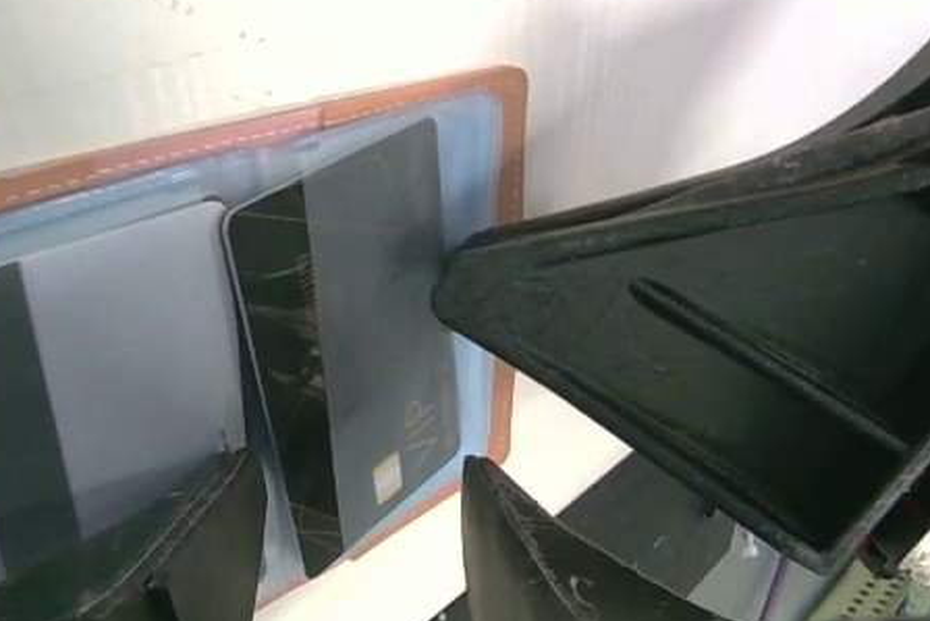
Determine whether the thin credit card near (337, 254) is within 2 cm of the end-effector fingertips. True or false?
False.
